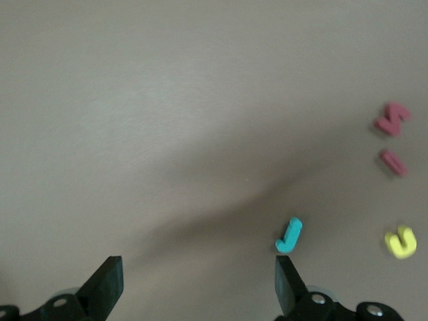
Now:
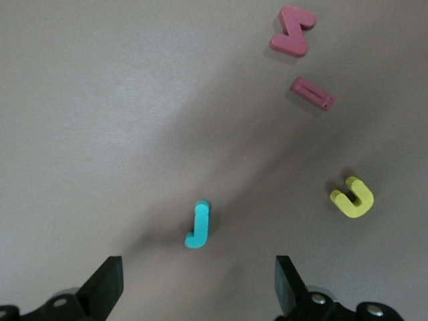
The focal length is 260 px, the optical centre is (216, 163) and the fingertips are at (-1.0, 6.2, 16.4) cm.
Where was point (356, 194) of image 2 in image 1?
[404, 239]
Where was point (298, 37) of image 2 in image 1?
[396, 123]
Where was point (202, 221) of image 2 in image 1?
[295, 233]
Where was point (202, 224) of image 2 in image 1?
[294, 236]
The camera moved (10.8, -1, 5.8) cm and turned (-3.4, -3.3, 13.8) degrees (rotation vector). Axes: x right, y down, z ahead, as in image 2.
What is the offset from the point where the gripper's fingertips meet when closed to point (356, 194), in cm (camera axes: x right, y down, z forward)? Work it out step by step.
In image 1: (404, 239)
Lens distortion: small
Corrected for the turn = (404, 239) rotated by (3.4, 3.3, -13.8) degrees = (437, 176)
Parallax in x = 437 − 356 = 81 px
Pixels from centre = 437 − 216 = 221 px
Depth = (focal length × move right − pixels from centre × move ahead) / parallax = (260 × 10.8 − 221 × 5.8) / 81 = (2808 − 1281.8) / 81 = 1526.2 / 81 = 18.8 cm
Right of the camera = (x − centre x) × depth / focal length = (356 − 216) × 18.8 / 260 = 10.1 cm
Down from the camera = (y − centre y) × depth / focal length = (194 − 163) × 18.8 / 260 = 2.2 cm
From the fingertips = (right, down, depth) − fingertips = (10.1, 2.2, 18.8) − (-1.0, 6.2, 16.4) = (11.1, -4.0, 2.4) cm
Between the fingers? no
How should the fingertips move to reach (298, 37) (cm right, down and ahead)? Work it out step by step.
In image 1: (396, 123)
Lens distortion: small
Corrected for the turn = (396, 123) rotated by (3.4, 3.3, -13.8) degrees = (404, 59)
Parallax in x = 404 − 298 = 106 px
Pixels from centre = 404 − 216 = 188 px
Depth = (focal length × move right − pixels from centre × move ahead) / parallax = (260 × 10.8 − 188 × 5.8) / 106 = (2808 − 1090.4) / 106 = 1717.6 / 106 = 16.2 cm
Right of the camera ≈ 5.2 cm
Down from the camera ≈ -8.0 cm
From the fingertips = (right, down, depth) − fingertips = (5.2, -8.0, 16.2) − (-1.0, 6.2, 16.4) = (6.2, -14.2, -0.2) cm
Between the fingers? no
